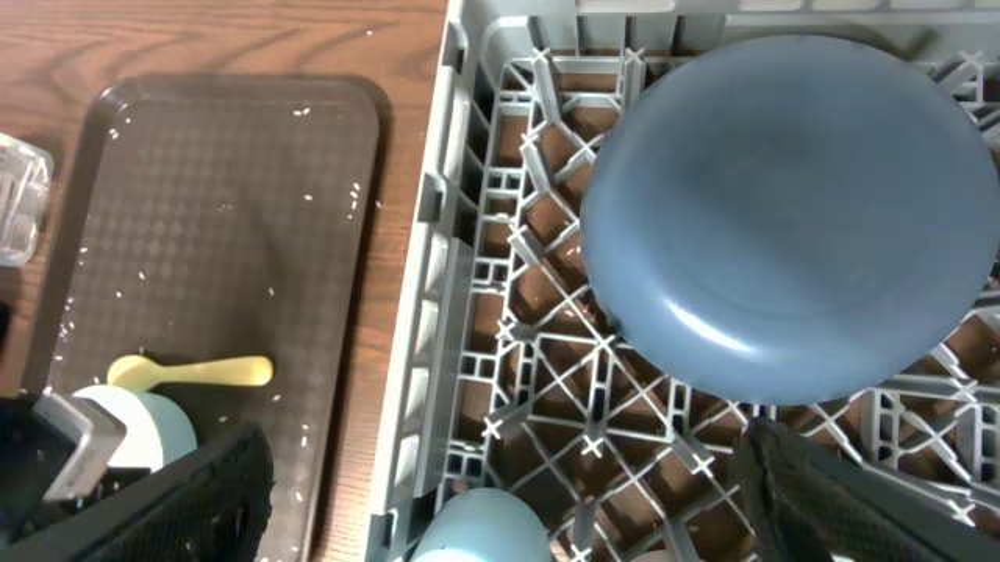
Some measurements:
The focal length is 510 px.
where's the light blue cup at <488, 529> from the tool tip, lateral vertical and depth

Left by 0.4 centimetres, then down by 14.9 centimetres, then forward by 10.6 centimetres

Can you see if the yellow spoon at <136, 373> is left of the fingertips? (Y/N)

Y

The yellow spoon at <136, 373>: how far in front of the fingers, along the direction the hand points?

27.5 centimetres

